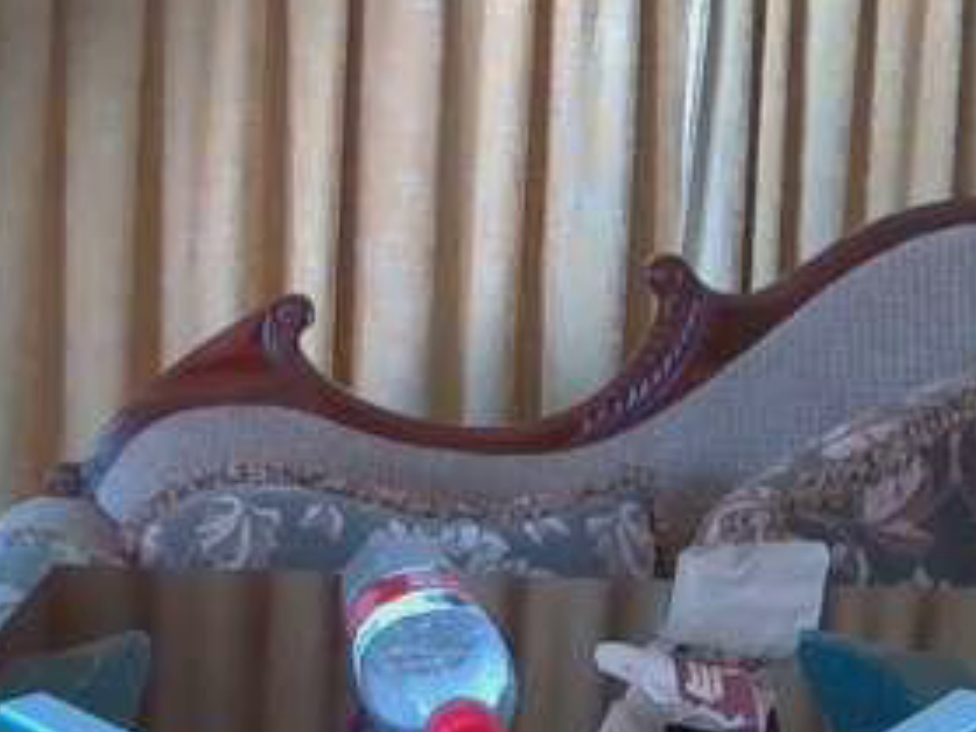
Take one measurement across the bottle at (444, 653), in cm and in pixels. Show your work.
Physical size ~ 6.6 cm
Edge pixels: (355, 668), (500, 644)
Size in pixels = sqrt((500 - 355)**2 + (668 - 644)**2) = 147 px
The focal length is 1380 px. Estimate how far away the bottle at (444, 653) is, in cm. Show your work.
Distance = focal length * physical size / size in pixels = 1380 * 6.6 / 147 = 62.0 cm
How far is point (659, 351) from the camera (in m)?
2.050
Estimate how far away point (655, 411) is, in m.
2.048
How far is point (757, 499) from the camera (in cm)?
181.2
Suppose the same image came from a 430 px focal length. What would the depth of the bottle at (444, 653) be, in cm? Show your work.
Distance = focal length * physical size / size in pixels = 430 * 6.6 / 147 = 19.3 cm
